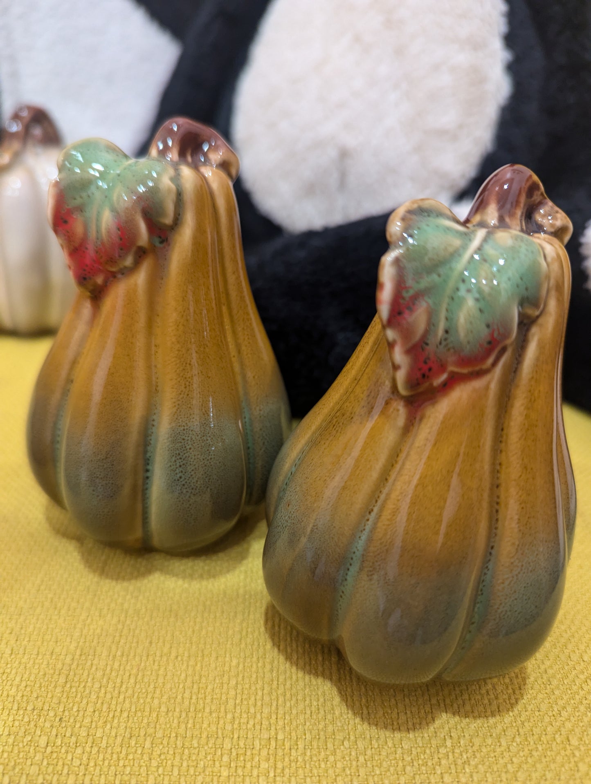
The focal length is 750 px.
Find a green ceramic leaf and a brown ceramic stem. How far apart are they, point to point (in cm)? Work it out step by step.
Green ceramic leaf: pixel (453, 293), depth ≈ 13.5 cm
Brown ceramic stem: pixel (518, 205), depth ≈ 15.2 cm
Difference in the image plane ≈ 2.6 cm
Depth difference = 15.2 - 13.5 = 1.7 cm
Distance = √(difference in the image plane² + depth difference²) = √(2.6² + 1.7²) = 3.1 cm
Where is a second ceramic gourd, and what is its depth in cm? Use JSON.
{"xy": [439, 452], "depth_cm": 14.0}
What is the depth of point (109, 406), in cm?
17.1
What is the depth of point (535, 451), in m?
0.143
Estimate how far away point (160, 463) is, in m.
0.176
